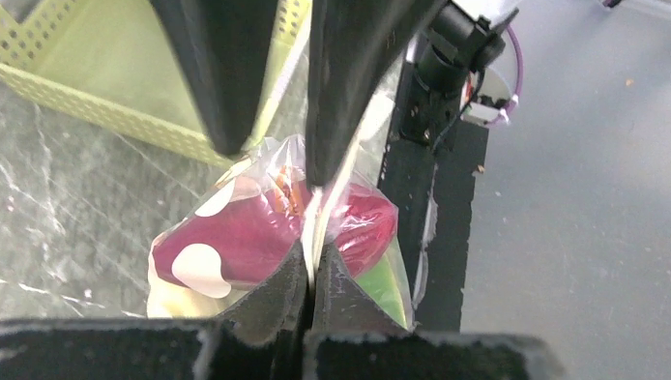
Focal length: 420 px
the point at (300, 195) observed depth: 164 millimeters
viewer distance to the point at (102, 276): 410 millimeters
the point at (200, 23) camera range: 74 millimeters
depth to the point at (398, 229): 473 millimeters
